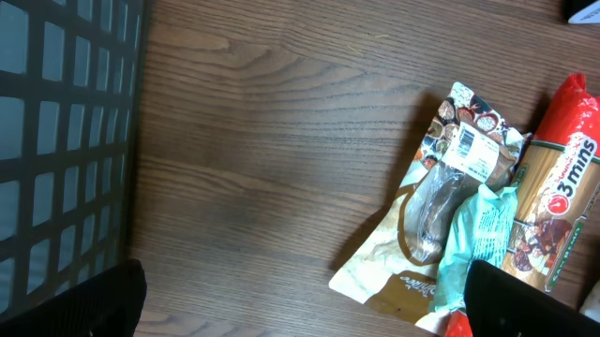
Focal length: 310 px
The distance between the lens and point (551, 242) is 27.3 cm.
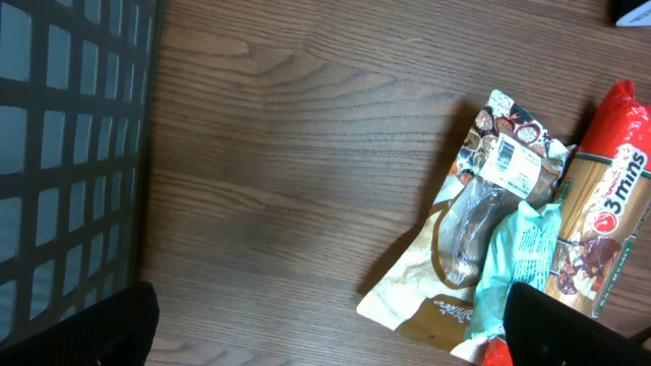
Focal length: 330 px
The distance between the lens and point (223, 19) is 28.1 cm.
